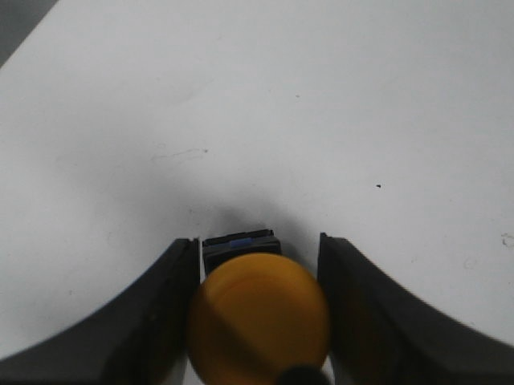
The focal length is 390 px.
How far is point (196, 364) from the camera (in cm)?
9.9
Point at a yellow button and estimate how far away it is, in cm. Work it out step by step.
Location: (259, 322)
Endpoints: (188, 319), (328, 319)
Size in pixels = 328 - 188 = 140 px
True size ≈ 3.7 cm
Depth = focal length × true size / size in pixels = 390 × 3.7 / 140 = 10.3 cm
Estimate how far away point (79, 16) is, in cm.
17.4
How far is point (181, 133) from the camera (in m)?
0.177
